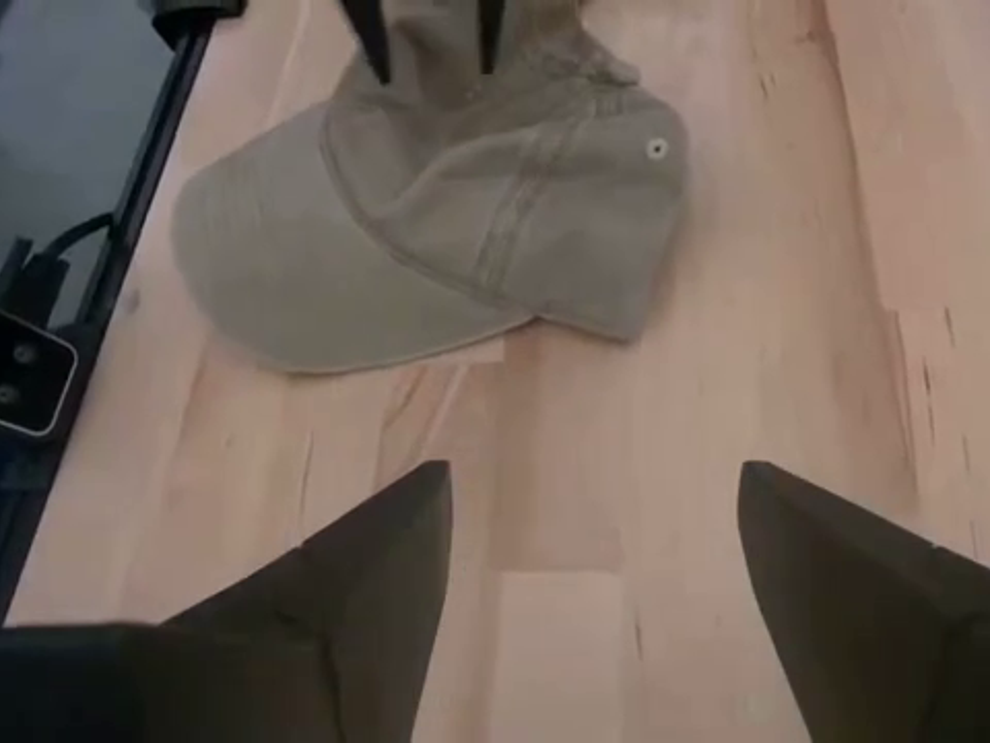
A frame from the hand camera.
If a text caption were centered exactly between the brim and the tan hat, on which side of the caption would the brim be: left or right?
left
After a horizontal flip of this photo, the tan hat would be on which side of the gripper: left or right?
right
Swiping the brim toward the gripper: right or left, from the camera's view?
right
